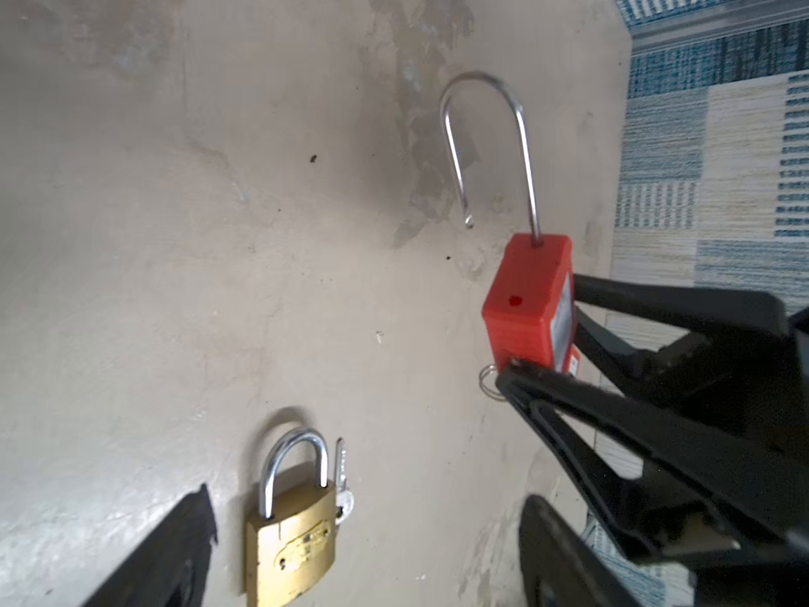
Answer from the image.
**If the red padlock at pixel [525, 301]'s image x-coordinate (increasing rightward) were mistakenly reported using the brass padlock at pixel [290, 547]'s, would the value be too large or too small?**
Too small.

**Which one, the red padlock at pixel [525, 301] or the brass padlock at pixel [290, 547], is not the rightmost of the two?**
The brass padlock.

